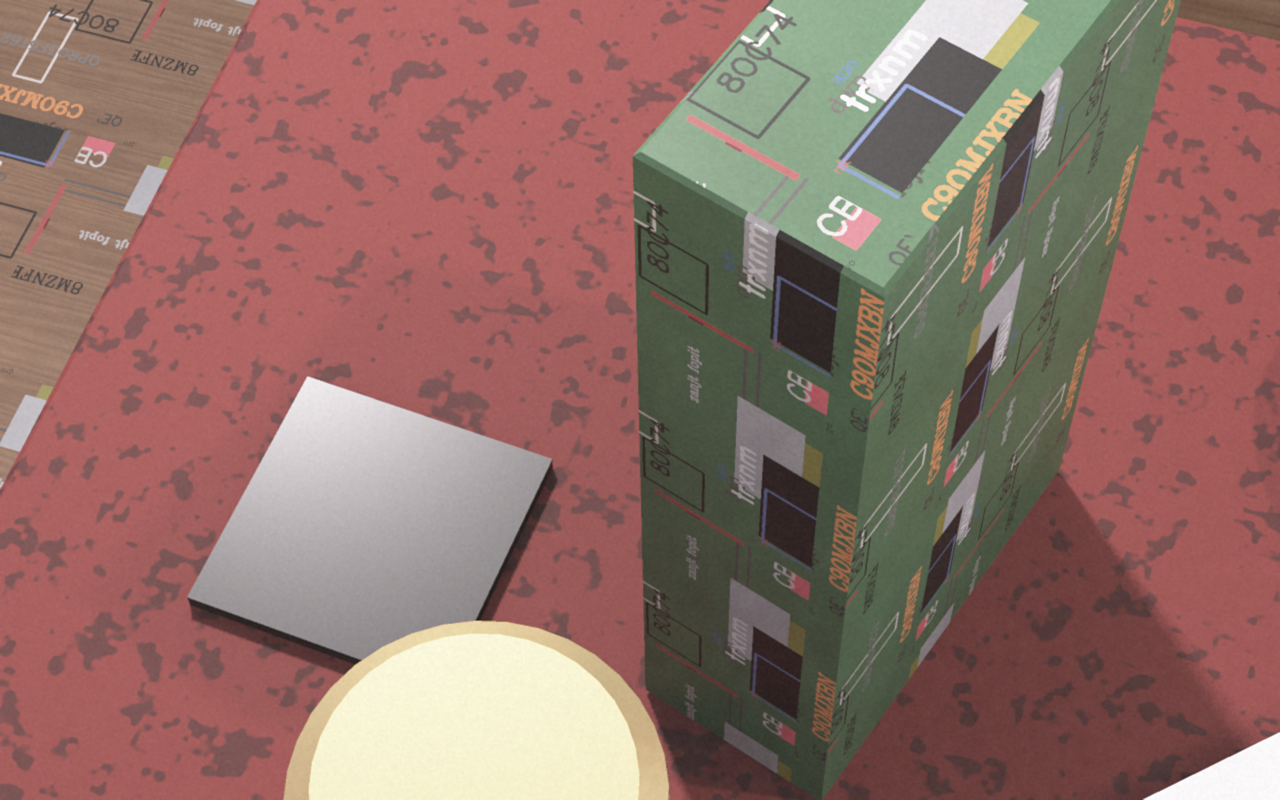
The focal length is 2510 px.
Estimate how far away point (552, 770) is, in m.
0.34
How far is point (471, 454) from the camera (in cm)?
52.0
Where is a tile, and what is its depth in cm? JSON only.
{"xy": [369, 526], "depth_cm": 51.2}
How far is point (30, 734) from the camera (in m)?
0.49
